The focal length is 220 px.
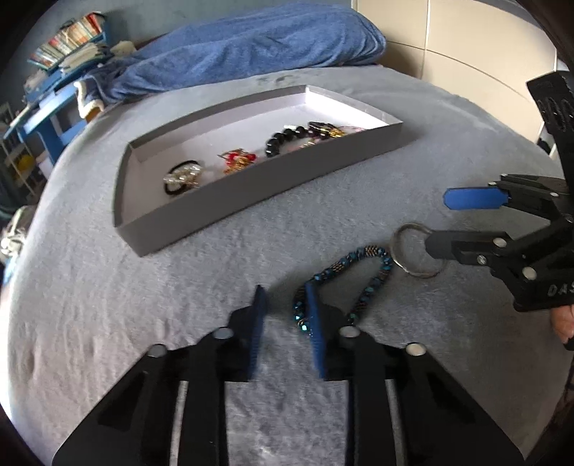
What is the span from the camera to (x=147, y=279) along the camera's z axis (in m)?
0.135

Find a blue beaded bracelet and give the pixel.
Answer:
[359, 256]

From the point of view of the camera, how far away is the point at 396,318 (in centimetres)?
11.0

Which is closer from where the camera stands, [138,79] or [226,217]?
[226,217]

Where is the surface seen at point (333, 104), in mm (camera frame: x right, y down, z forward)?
(69, -199, 283)

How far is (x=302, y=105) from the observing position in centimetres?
31.8

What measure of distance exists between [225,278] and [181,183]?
0.114 metres

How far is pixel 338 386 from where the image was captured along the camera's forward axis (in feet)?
0.296

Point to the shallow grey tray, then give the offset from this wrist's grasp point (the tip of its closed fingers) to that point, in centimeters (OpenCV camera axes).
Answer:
(251, 186), offset (-2.6, -7.1, 2.7)

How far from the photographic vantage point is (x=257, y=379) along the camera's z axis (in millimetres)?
95

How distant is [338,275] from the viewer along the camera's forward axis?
0.132 metres

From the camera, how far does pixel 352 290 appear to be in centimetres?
12.5

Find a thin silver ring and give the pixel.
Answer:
(413, 226)

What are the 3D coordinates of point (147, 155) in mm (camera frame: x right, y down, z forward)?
(-193, -112, 246)

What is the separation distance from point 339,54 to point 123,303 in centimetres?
103.7

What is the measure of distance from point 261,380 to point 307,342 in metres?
0.032

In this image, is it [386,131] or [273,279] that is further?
[386,131]

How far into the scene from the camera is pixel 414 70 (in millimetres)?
1020

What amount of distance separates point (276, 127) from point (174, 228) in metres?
0.197

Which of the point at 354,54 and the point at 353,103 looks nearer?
the point at 353,103

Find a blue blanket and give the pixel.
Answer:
(251, 47)
